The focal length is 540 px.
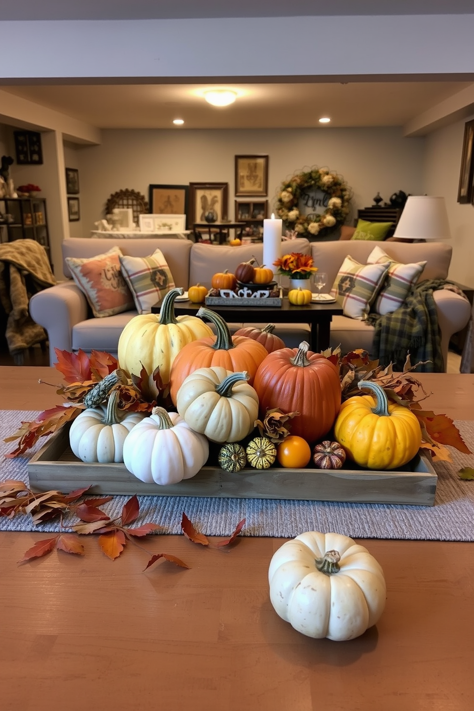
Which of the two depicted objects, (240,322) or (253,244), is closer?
(240,322)

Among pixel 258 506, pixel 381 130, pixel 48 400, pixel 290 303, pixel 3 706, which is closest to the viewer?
pixel 3 706

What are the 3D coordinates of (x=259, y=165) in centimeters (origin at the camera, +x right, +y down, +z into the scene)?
(31, -267, 758)

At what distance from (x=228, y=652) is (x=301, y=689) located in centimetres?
8

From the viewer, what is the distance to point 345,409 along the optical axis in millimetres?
902

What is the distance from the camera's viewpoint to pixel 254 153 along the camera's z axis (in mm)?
7547

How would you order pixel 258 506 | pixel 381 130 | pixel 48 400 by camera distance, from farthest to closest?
pixel 381 130 > pixel 48 400 > pixel 258 506

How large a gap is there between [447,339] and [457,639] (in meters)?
2.95

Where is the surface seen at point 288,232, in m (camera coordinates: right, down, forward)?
(0.47, -1.12, 4.96)

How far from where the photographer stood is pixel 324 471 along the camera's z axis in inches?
32.7

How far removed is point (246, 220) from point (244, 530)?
7315mm

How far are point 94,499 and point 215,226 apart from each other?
18.6 ft

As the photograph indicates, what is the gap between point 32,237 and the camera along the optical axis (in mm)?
6188

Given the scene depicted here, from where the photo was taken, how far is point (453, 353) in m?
4.71

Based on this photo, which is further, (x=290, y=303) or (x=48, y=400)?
(x=290, y=303)

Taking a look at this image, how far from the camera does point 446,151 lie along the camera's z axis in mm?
6203

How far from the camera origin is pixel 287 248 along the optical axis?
3.80 meters

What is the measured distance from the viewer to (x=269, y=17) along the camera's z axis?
323cm

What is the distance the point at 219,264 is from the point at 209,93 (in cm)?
206

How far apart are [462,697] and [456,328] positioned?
3.05 m

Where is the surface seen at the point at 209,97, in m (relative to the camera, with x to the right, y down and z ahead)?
(-0.26, -2.38, 4.99)

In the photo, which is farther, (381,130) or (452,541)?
(381,130)

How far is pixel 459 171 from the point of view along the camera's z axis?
5613 millimetres
